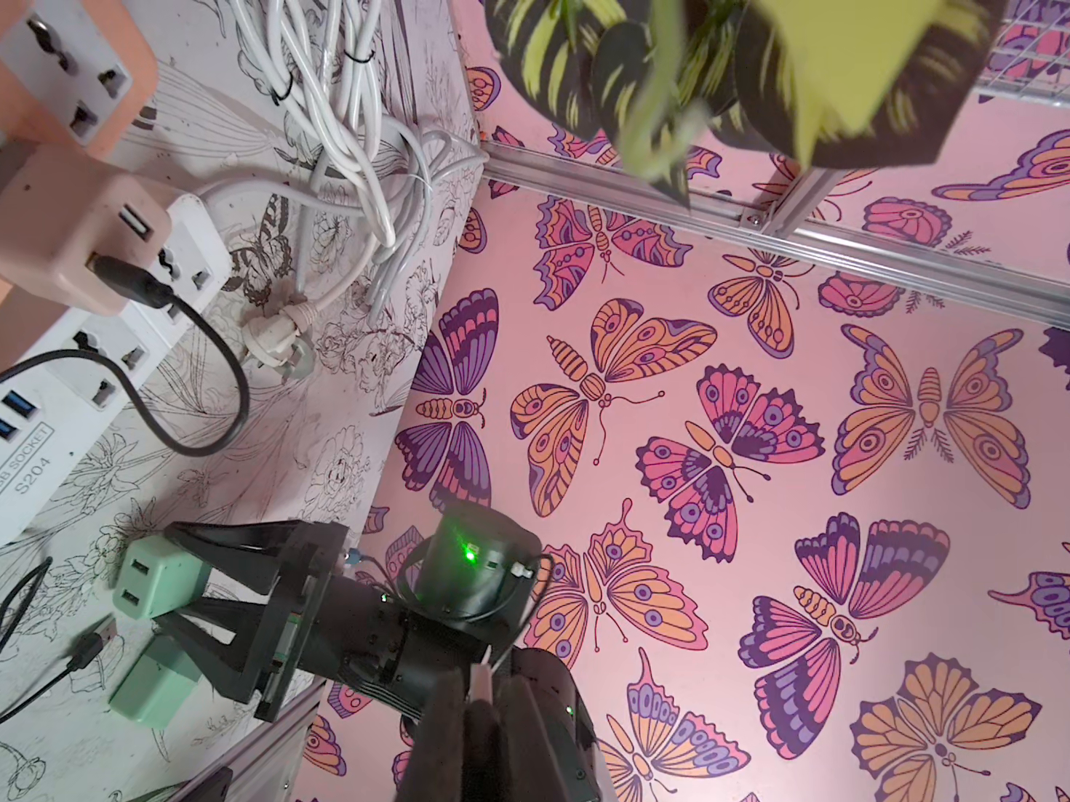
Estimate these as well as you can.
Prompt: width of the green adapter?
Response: 1.8 in

